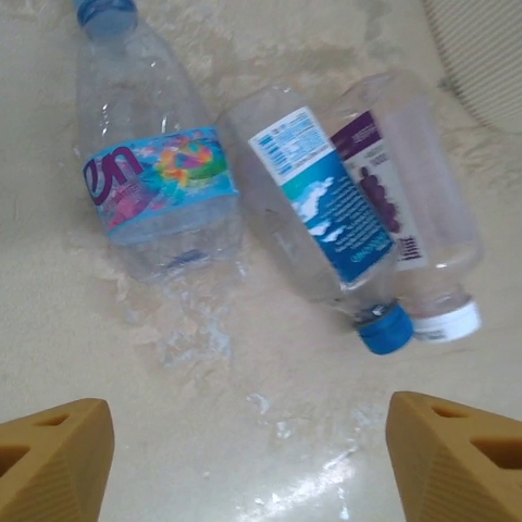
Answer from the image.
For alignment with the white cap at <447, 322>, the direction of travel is right.
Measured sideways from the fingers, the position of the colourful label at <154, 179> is 4 cm left.
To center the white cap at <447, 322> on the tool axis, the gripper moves 12 cm right and 7 cm down.
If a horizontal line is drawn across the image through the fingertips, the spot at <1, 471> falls below it.
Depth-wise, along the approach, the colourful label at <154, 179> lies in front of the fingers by 12 cm.
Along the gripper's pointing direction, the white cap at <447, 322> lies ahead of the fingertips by 13 cm.
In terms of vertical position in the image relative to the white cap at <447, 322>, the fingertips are further down.
